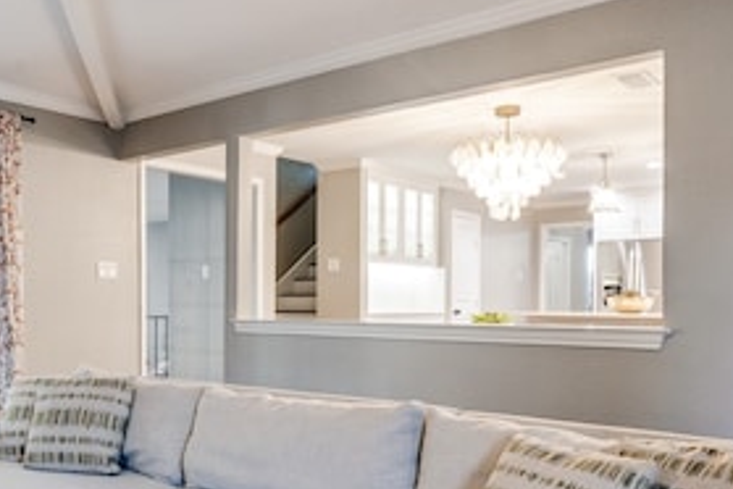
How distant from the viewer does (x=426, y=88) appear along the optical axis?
415 cm

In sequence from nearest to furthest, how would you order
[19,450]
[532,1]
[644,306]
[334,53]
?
[19,450] → [532,1] → [334,53] → [644,306]

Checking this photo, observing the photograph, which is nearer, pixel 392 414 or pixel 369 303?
pixel 392 414

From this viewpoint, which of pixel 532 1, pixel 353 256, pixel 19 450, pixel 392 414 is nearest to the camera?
pixel 392 414

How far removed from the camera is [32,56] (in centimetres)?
448

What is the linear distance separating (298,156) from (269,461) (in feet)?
16.2

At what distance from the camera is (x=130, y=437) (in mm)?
2997

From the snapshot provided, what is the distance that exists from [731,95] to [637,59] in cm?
44

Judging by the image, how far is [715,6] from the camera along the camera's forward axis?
3.35 meters

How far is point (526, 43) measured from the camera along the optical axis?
150 inches

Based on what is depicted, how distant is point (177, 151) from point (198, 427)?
2.95 metres

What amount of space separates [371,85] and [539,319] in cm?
242

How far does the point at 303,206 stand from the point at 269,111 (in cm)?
387

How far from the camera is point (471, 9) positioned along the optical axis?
153 inches

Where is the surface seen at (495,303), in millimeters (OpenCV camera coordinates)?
(1576, 784, 9733)

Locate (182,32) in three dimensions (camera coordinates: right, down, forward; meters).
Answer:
(-1.10, -1.23, 4.32)

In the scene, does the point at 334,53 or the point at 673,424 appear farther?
the point at 334,53

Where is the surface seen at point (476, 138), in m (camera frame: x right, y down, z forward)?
(0.90, -0.90, 6.64)

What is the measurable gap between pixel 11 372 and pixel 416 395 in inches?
103

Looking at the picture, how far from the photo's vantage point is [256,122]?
191 inches

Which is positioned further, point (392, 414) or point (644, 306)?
point (644, 306)

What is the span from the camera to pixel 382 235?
759 centimetres

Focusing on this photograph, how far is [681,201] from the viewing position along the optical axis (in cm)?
337
